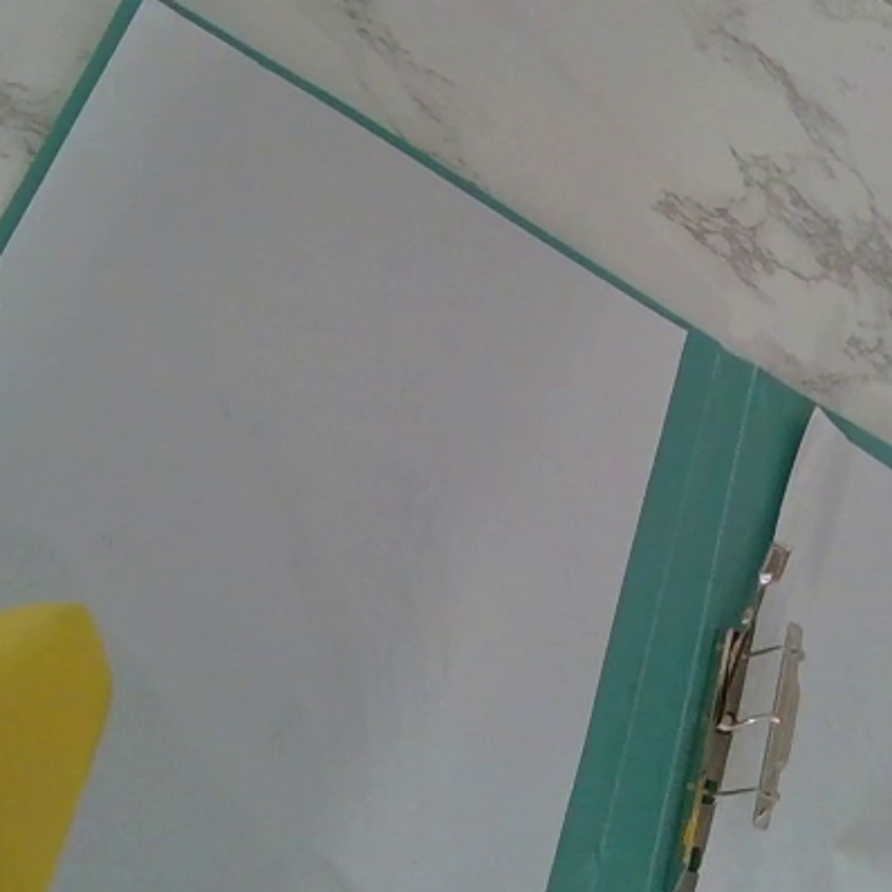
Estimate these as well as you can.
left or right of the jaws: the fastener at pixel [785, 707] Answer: right
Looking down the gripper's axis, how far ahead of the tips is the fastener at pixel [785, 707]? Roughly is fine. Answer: 0.15 meters
